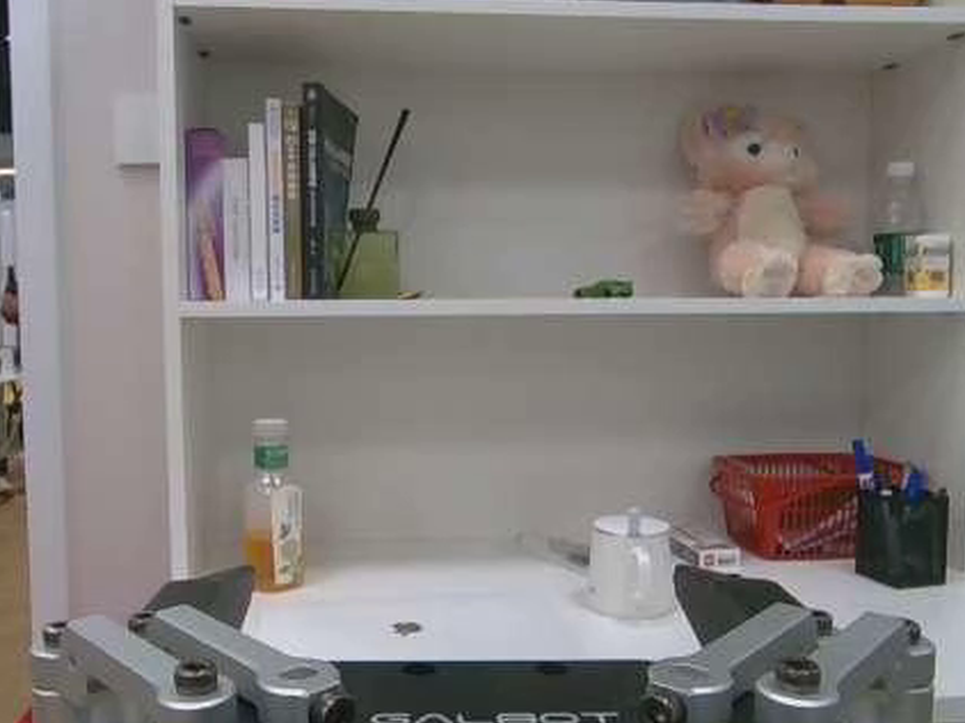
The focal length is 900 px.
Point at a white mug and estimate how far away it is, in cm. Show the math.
Pixel: (632, 563)
Edges: (632, 511), (632, 616)
Size in the image = 616 - 511 = 105 px
True size: about 11.5 cm
Depth = focal length * true size / size in the image = 900 * 11.5 / 105 = 98.6 cm
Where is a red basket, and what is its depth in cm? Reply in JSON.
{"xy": [790, 502], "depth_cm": 117.3}
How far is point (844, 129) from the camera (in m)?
1.319
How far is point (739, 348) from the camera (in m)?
1.336
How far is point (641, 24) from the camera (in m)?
1.068
